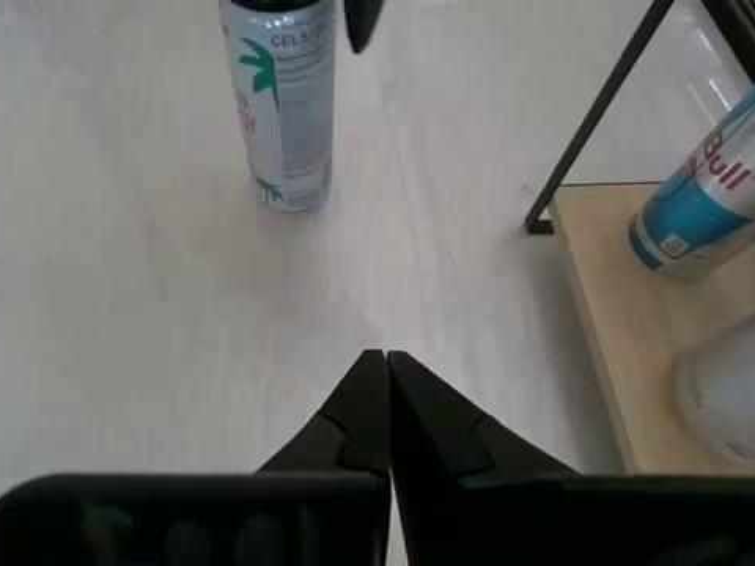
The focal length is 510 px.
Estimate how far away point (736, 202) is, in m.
0.233
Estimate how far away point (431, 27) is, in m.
0.472
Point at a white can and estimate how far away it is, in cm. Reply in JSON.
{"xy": [280, 41], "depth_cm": 23.0}
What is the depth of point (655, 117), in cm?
42.3
